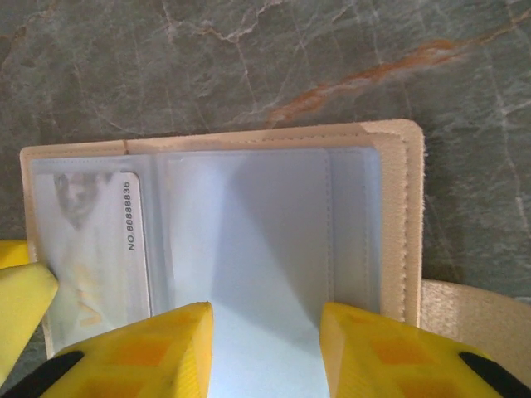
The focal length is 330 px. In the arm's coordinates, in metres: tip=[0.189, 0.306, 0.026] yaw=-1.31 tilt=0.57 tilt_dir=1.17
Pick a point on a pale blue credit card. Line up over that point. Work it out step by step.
Pale blue credit card: pixel (91, 257)
Spot straight below the gripper: (278, 309)
Offset right in the picture ≈ -0.077 m
Offset up in the picture ≈ 0.008 m
Picture right, in the arm's axes = (cos(yaw), sin(yaw)) = (cos(-1.31), sin(-1.31)) = (0.258, -0.966)
Picture up, in the arm's axes = (-sin(yaw), cos(yaw)) = (0.966, 0.258)
Move = offset right * picture right + offset up * picture up = -0.077 * (0.258, -0.966) + 0.008 * (0.966, 0.258) = (-0.012, 0.076) m
Goal = tip + move = (0.189, 0.306) + (-0.012, 0.076) = (0.177, 0.382) m
Length of the move = sqrt((-0.012)^2 + 0.076^2) = 0.077 m
Lined up before moving (within 0.02 m)? 0.077 >= 0.02, so no
